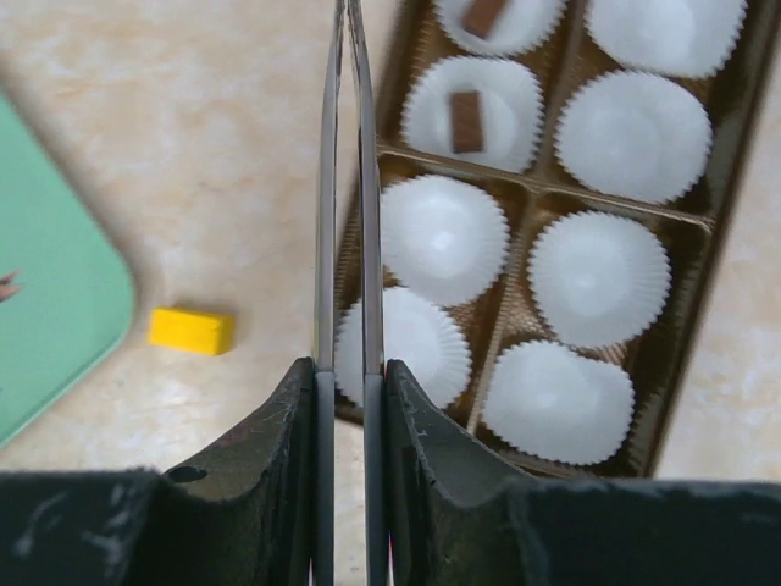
Which direction, right or left, should a viewer glance to move from the brown chocolate cube at (466, 115) over to the yellow block at (183, 330) in this picture? left
Which side of the yellow block at (183, 330), right or left from the camera's view, can a gripper come in from sideways with no risk of bumping the brown chocolate cube at (466, 115)? left
